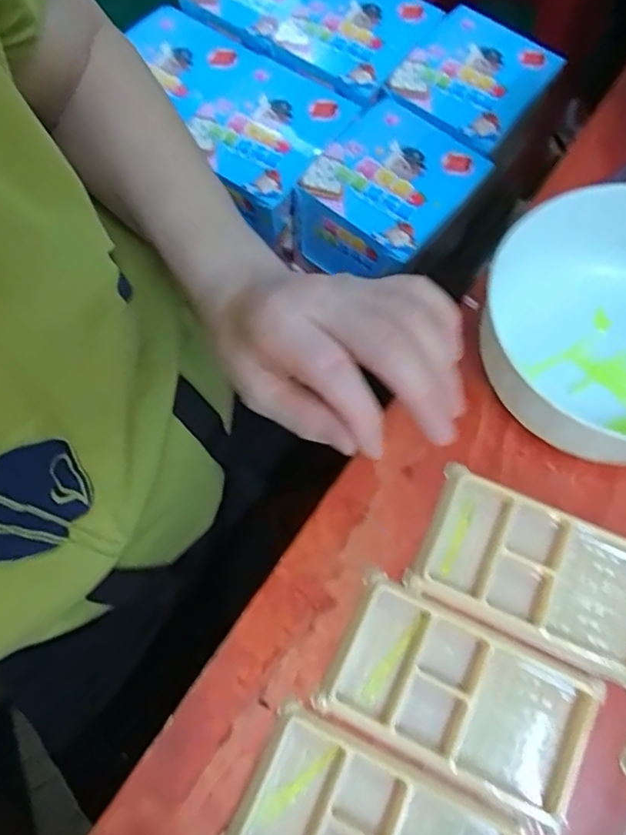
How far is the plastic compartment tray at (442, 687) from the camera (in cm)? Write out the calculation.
Opposite edges: (342, 642), (582, 762)
Actual span ≈ 14.7 cm
Span in pixels = sqrt((582 - 342)^2 + (762 - 642)^2) = 268 px
Focal length ≈ 570 px
Depth = focal length * actual span / span in pixels = 570 * 14.7 / 268 = 31.3 cm
